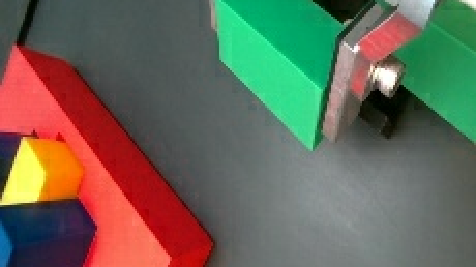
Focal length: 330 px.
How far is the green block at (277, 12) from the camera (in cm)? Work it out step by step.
True size ~ 5.9 cm
Edge pixels: (215, 1), (339, 24)
Apparent size = sqrt((339 - 215)**2 + (24 - 1)**2) = 126 px
Depth = focal length * true size / apparent size = 330 * 5.9 / 126 = 15.5 cm
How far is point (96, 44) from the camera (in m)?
0.331
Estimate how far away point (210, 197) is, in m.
0.259
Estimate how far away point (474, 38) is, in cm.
14.5
